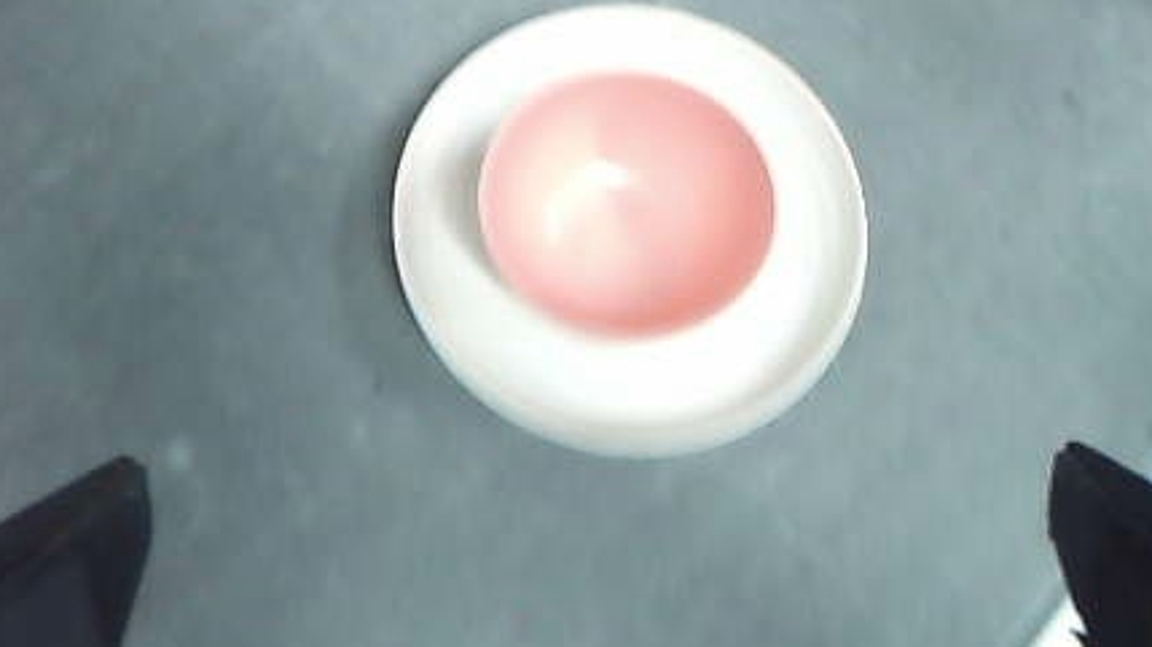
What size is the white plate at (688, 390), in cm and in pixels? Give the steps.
Actual span ≈ 20.1 cm
Opposite edges: (393, 230), (866, 230)
Span in the image = 866 - 393 = 473 px
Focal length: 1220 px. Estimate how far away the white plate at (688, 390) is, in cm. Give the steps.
Distance from the camera = focal length * actual span / span in the image = 1220 * 20.1 / 473 = 51.8 cm
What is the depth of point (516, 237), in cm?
50.8
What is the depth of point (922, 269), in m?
0.540
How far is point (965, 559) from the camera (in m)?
0.492
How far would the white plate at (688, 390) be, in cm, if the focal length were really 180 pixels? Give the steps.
Distance from the camera = focal length * actual span / span in the image = 180 * 20.1 / 473 = 7.6 cm
